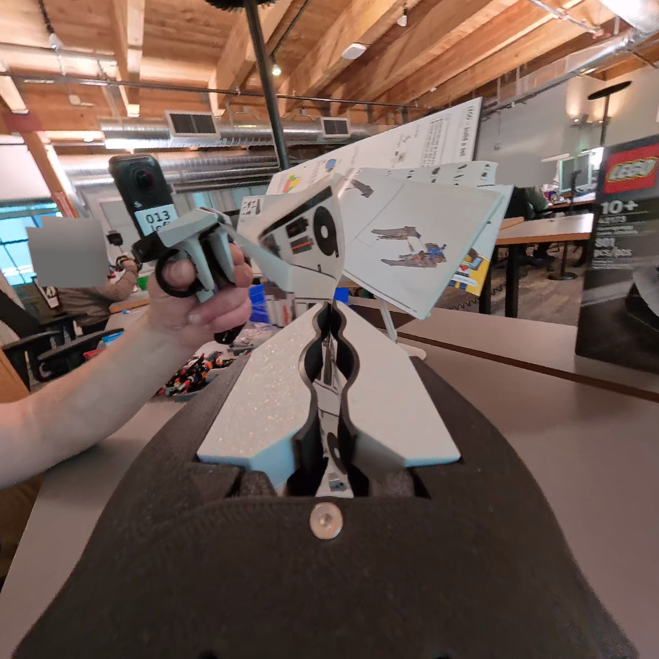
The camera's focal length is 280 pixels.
How far is the surface at (193,0) from where the picture was taken?
[A] 137 cm
[B] 291 cm
[C] 64 cm
Answer: B
Quick one: depth of the surface at (411,378)?
[A] 9 cm
[B] 5 cm
Answer: A
The surface at (372,633) and the surface at (288,59): distance?
[A] 590 cm
[B] 362 cm
[C] 222 cm
[D] 136 cm
Answer: A
Which one is more in the foreground, the surface at (372,633) or the surface at (288,59)?
[A] the surface at (372,633)
[B] the surface at (288,59)
Answer: A
How much distance lies between the surface at (183,280) and the surface at (147,179), point to point?
[A] 13 cm
[B] 8 cm
Answer: A
Say whether the surface at (47,174) sits closer to the lens than the surface at (147,179) does.
[A] No
[B] Yes
Answer: A
